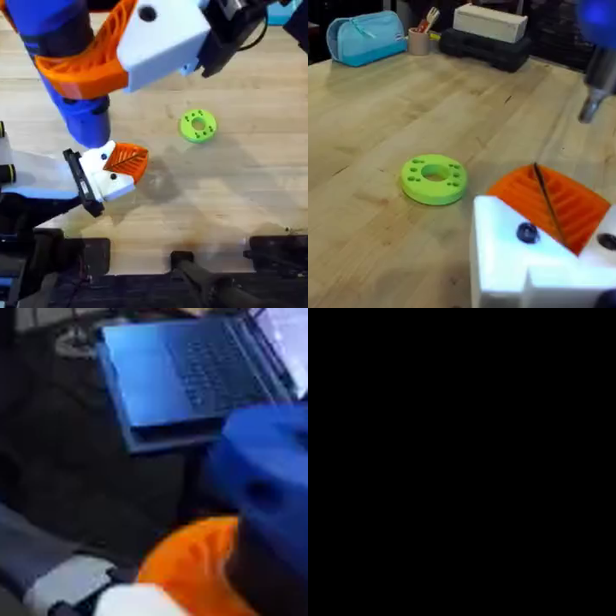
Input: is the point at (127,532) further away than 1.6 meters from cam
Options: Yes | No
Output: Yes
Input: is the point at (129,395) further away than 1.8 meters from cam
Options: No | Yes
Output: No
Input: is the point at (214,387) further away than 2 meters from cam
Options: Yes | No
Output: No
Input: is the point at (62,356) further away than 2 meters from cam
Options: Yes | No
Output: Yes
Input: is the point at (205,331) further away than 2 meters from cam
Options: No | Yes
Output: No
Input: is the point at (180,410) further away than 0.75 meters from cam
Options: No | Yes
Output: Yes
Input: Not the pixel distance, the real one: how far is the point at (214,387) from the point at (62,356)?
Options: 1.91 meters | 1.18 meters
Output: 1.91 meters
Input: Tell me the distance between the camera and the point at (98,511).
Options: 2.23 meters | 4.72 meters | 9.99 meters
Output: 2.23 meters
